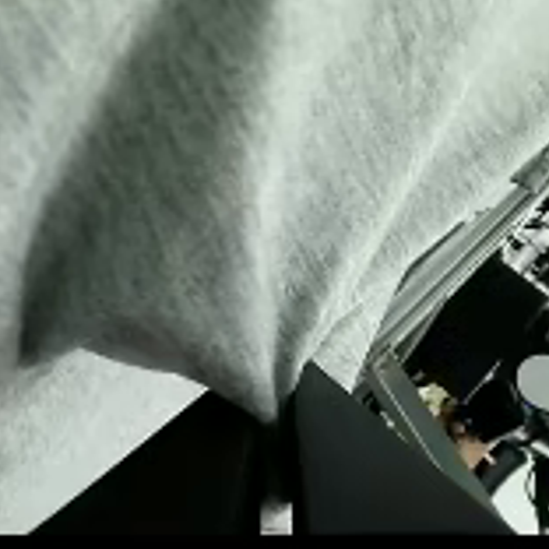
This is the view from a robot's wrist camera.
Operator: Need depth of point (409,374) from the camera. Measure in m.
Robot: 0.894 m, roughly.
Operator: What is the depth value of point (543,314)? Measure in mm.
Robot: Around 788 mm.
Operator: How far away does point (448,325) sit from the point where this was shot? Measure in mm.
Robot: 811 mm from the camera.
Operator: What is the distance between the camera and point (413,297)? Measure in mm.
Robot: I'd say 726 mm.
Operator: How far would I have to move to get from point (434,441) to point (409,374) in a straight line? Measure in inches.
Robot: Looks like 9.7 in.
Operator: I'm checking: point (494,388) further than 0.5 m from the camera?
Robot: yes
